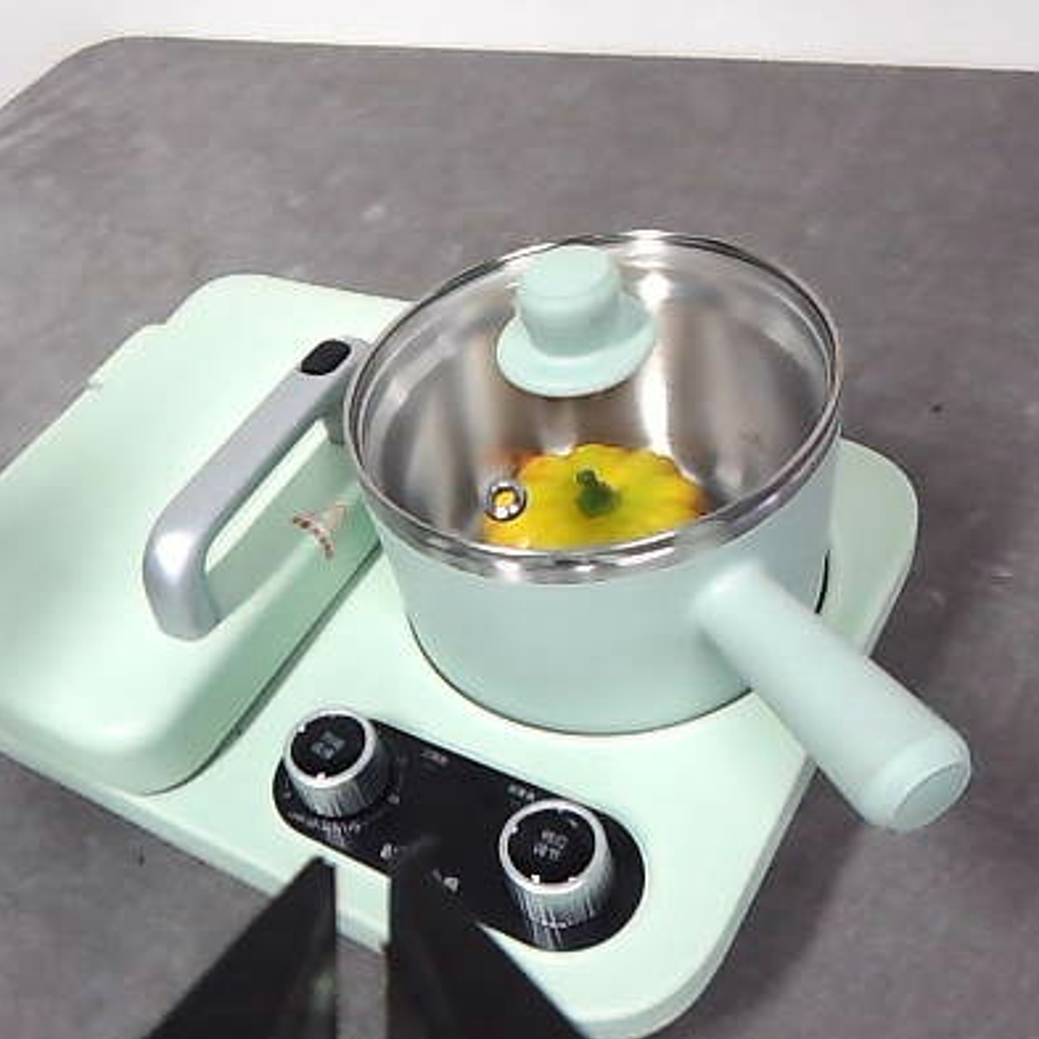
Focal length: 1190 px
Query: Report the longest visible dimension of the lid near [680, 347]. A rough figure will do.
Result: ~154 mm.
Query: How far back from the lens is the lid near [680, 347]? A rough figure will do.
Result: ~403 mm.
